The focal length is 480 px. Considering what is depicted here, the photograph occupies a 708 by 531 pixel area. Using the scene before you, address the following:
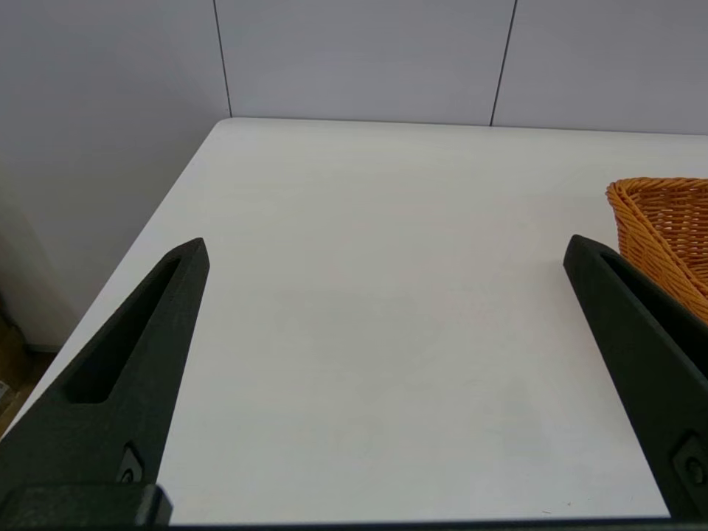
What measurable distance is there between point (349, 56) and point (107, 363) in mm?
664

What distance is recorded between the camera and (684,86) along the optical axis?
0.679 m

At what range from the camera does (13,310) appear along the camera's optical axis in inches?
44.11

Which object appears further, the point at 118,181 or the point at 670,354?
the point at 118,181

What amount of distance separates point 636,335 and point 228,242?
42.7cm

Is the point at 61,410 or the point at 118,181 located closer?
the point at 61,410

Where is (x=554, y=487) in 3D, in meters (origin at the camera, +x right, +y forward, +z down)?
(0.125, 0.293, 0.139)

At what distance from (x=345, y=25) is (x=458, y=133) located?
0.217m

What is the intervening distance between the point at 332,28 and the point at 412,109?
161 millimetres

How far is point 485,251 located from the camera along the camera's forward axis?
480 mm

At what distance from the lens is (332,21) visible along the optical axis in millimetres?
641

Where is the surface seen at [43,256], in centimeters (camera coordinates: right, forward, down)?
(-65.7, 100.5, -1.9)

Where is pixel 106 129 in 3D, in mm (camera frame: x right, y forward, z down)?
(-390, 753, -215)

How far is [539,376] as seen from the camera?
1.180ft

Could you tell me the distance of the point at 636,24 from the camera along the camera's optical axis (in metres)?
0.630

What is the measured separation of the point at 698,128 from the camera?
2.351 ft

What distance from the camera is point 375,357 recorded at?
36.9 cm

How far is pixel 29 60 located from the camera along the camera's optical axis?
69.0 cm

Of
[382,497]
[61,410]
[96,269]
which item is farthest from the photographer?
[96,269]

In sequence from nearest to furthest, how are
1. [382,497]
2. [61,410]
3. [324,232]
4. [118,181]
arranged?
1. [61,410]
2. [382,497]
3. [324,232]
4. [118,181]

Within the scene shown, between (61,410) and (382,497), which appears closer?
(61,410)

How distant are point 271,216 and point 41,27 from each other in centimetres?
46.3

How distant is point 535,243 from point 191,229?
1.168 ft
